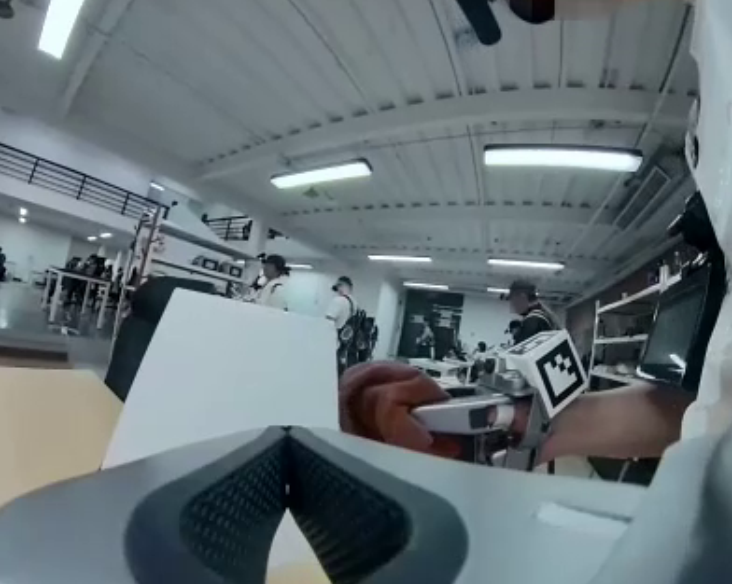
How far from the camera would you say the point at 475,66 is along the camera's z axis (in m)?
1.636

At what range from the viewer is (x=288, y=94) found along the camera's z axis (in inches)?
78.47

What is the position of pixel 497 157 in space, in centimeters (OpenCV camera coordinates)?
(104.1, -99.6, 205.7)

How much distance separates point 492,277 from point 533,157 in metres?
2.977

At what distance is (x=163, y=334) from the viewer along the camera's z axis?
0.155m

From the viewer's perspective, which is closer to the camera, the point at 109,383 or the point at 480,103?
the point at 109,383

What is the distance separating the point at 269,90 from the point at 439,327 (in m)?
4.394

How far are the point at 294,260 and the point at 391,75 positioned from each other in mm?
3319

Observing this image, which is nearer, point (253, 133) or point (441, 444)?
point (441, 444)

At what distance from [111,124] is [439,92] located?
3.409 metres

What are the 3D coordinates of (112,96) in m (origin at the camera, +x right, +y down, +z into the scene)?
(-2.275, -1.961, 1.640)

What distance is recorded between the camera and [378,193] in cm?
370.4

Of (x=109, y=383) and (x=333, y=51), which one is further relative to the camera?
(x=333, y=51)

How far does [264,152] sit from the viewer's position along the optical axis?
2.687 m

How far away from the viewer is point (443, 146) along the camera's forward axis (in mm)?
2591

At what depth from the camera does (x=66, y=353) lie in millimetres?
1757

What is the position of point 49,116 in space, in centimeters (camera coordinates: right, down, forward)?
(-312.5, -193.0, 142.8)

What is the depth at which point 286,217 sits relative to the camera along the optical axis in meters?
4.334

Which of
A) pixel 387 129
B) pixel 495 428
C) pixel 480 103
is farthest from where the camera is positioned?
pixel 387 129

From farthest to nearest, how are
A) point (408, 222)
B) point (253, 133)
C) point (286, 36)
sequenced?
point (408, 222) > point (253, 133) > point (286, 36)

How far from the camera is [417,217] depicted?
13.054ft

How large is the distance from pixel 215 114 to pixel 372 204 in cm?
245.6

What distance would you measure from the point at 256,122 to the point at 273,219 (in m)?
1.973
